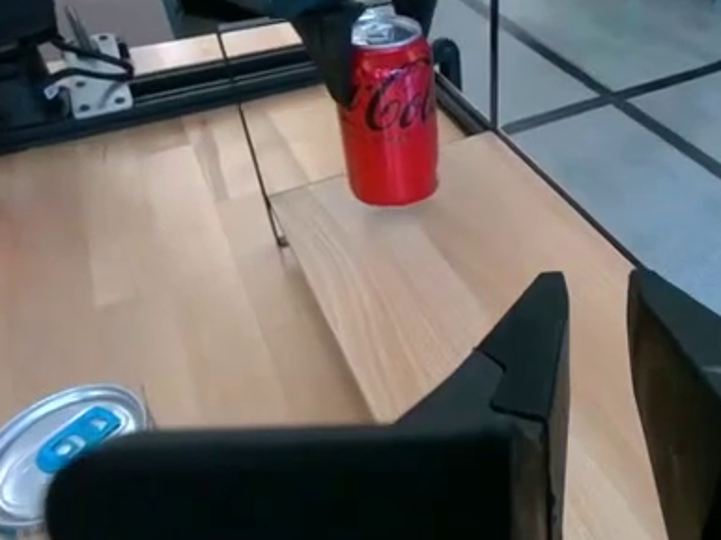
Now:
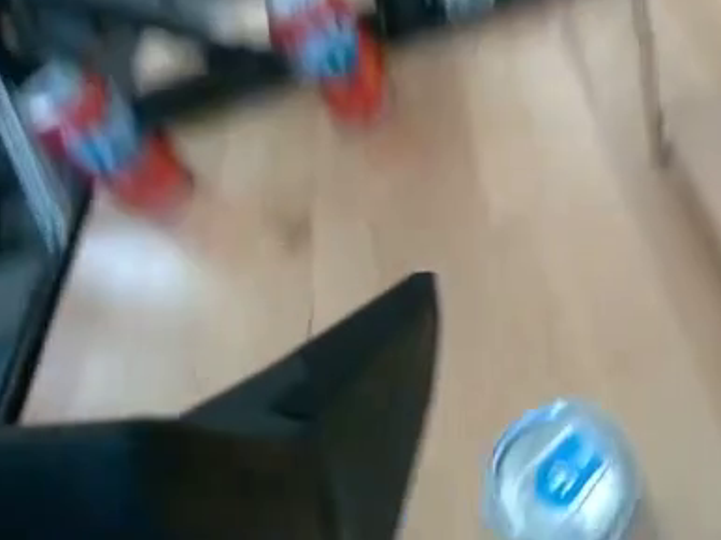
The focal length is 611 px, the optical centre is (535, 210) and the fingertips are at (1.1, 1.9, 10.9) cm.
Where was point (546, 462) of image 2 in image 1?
[54, 439]
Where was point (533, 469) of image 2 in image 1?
[35, 451]
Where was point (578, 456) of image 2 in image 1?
[92, 427]
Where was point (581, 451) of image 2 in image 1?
[97, 421]
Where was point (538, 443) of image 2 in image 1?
[51, 427]
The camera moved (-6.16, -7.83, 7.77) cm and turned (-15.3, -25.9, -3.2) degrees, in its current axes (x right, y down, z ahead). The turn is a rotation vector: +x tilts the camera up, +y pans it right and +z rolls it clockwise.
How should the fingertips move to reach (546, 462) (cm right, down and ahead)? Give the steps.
Same point in image 1: (54, 439)
Lens distortion: small
Without the rotation = (54, 439) rotated by (15.3, 25.9, 3.2) degrees = (410, 224)
Shift in y = 224 - 462 = -238 px
Pixels from centre = 224 - 210 = 14 px
Depth = (focal length * move down - pixels from centre * move ahead) / shift = (611 * (-7.83) - 14 * 7.77) / (-238) = (-4784.13 - 108.78) / (-238) = -4892.91 / (-238) = 20.6 cm
Right of the camera = (x - centre x) * depth / focal length = (546 - 535) * 20.6 / 611 = 0.4 cm
Down from the camera = (y - centre y) * depth / focal length = (462 - 210) * 20.6 / 611 = 8.5 cm
From the fingertips = (right, down, depth) - fingertips = (0.4, 8.5, 20.6) - (1.1, 1.9, 10.9) = (-0.7, 6.6, 9.7) cm
Between the fingers? no
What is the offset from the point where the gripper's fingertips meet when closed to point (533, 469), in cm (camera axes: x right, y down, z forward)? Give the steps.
Same point in image 1: (35, 451)
Lens distortion: small
Without the rotation = (35, 451) rotated by (15.3, 25.9, 3.2) degrees = (398, 231)
Shift in y = 231 - 469 = -238 px
Pixels from centre = 231 - 210 = 21 px
Depth = (focal length * move down - pixels from centre * move ahead) / shift = (611 * (-7.83) - 21 * 7.77) / (-238) = (-4784.13 - 163.17) / (-238) = -4947.3 / (-238) = 20.8 cm
Right of the camera = (x - centre x) * depth / focal length = (533 - 535) * 20.8 / 611 = -0.1 cm
Down from the camera = (y - centre y) * depth / focal length = (469 - 210) * 20.8 / 611 = 8.8 cm
From the fingertips = (right, down, depth) - fingertips = (-0.1, 8.8, 20.8) - (1.1, 1.9, 10.9) = (-1.2, 6.9, 9.9) cm
Between the fingers? no
